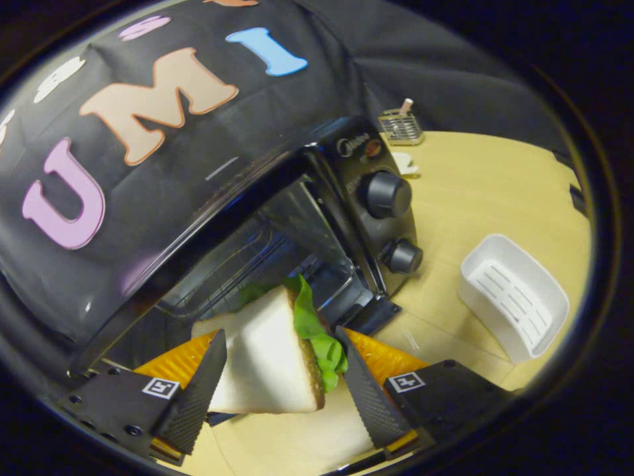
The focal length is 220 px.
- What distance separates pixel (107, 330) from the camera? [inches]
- ~2.6 in.
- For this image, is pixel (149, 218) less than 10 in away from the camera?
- No.
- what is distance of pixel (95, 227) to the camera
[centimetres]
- ~34.4 cm.
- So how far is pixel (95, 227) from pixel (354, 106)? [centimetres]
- ~94.9 cm.
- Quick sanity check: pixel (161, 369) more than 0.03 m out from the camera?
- Yes.
